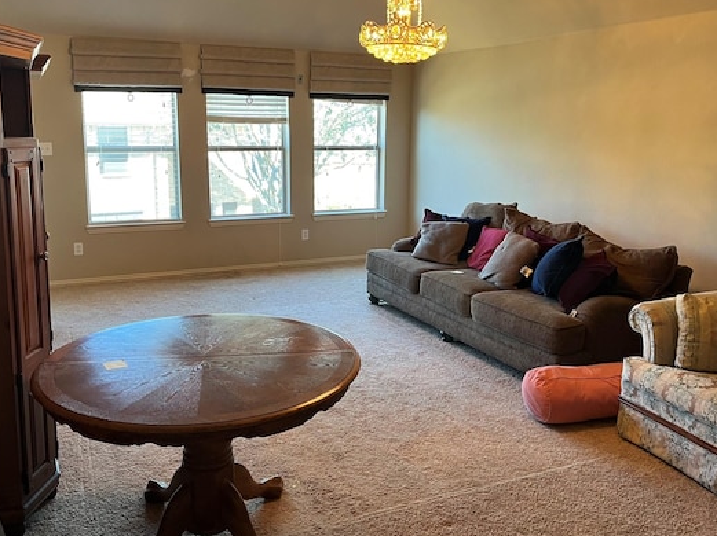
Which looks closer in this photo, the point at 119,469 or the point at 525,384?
the point at 119,469

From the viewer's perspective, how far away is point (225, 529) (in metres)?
2.51

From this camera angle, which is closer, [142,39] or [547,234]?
[547,234]

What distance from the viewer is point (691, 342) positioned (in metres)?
3.11

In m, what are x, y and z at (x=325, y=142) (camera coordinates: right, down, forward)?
(-0.37, -1.41, 7.45)

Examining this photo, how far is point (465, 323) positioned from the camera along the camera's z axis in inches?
180

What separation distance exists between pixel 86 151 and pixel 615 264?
15.9ft

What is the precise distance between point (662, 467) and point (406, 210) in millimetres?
5257

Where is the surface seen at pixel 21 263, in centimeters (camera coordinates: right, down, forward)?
(-128, -2, 253)

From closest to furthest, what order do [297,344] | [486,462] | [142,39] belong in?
[297,344] → [486,462] → [142,39]

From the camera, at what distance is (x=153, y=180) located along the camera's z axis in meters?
6.71

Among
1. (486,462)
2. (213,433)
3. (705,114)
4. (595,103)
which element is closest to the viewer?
(213,433)

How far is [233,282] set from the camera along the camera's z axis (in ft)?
21.7

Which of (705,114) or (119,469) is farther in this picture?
(705,114)

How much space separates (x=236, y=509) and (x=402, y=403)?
1544 mm

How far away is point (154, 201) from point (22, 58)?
4320 mm

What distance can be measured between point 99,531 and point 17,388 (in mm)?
625

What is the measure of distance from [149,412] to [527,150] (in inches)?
185

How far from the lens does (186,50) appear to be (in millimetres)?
6487

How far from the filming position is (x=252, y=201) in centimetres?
724

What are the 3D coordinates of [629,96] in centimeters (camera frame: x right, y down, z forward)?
(200, -126, 490)

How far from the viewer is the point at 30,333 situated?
8.76 feet

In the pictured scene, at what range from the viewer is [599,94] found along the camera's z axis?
516cm
